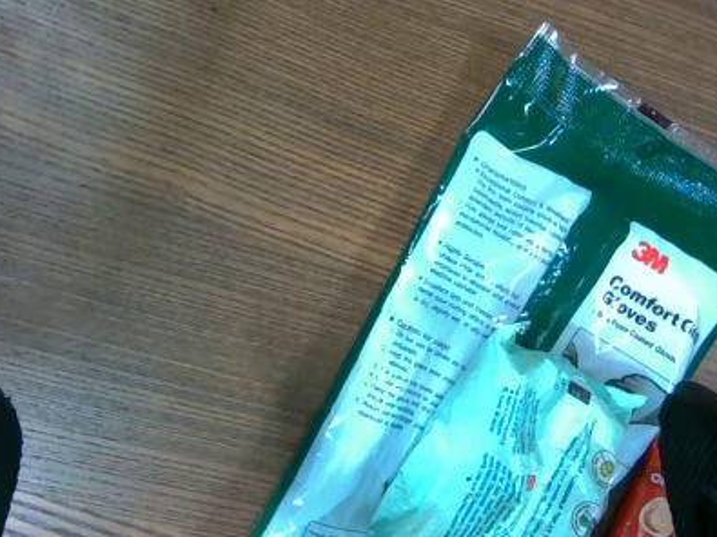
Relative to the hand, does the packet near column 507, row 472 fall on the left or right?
Right.
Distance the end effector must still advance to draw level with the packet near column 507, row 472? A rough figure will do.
7 cm.
